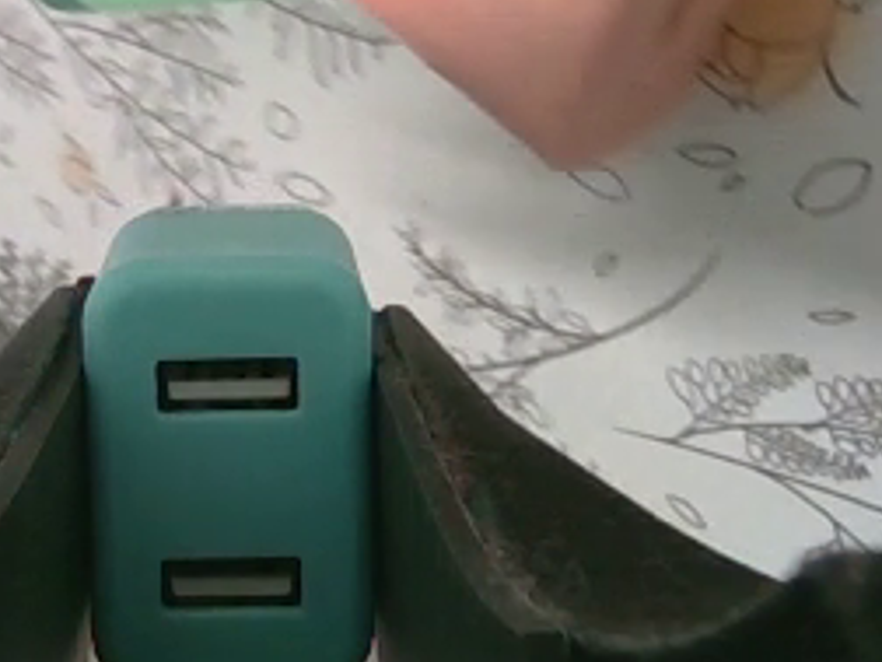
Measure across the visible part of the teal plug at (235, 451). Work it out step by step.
Physical size ≈ 2.4 cm
Endpoints: (92, 455), (368, 448)
Apparent size = √((368 − 92)² + (455 − 448)²) = 276 px
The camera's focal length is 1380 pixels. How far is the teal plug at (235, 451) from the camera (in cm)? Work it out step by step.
Distance from the camera = focal length × physical size ÷ apparent size = 1380 × 2.4 ÷ 276 = 12.0 cm
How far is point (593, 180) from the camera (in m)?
0.178
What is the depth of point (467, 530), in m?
0.085
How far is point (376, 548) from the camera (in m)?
0.123
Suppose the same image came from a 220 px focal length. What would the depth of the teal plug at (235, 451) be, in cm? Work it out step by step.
Distance from the camera = focal length × physical size ÷ apparent size = 220 × 2.4 ÷ 276 = 1.9 cm
